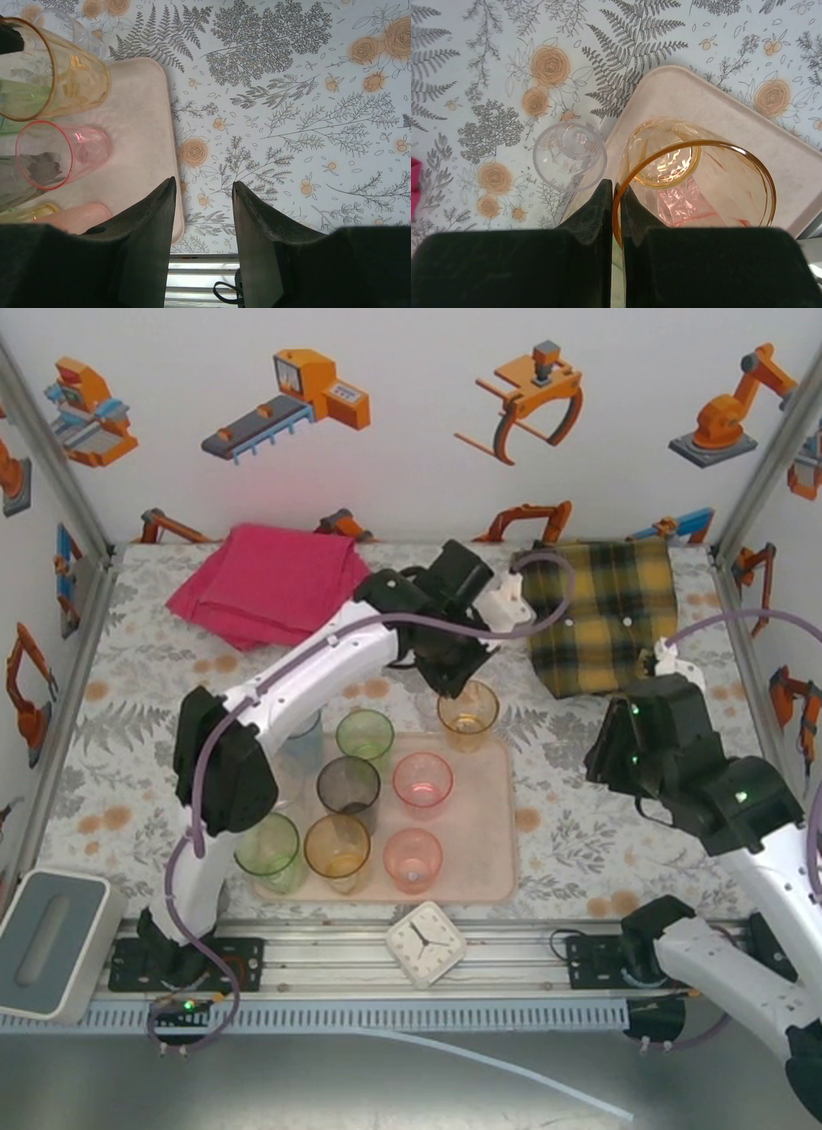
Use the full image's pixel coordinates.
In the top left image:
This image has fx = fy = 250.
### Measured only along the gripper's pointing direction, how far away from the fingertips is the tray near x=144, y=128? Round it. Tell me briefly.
That'd be 0.18 m.

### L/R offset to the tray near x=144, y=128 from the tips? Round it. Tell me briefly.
I'd say 0.09 m to the left.

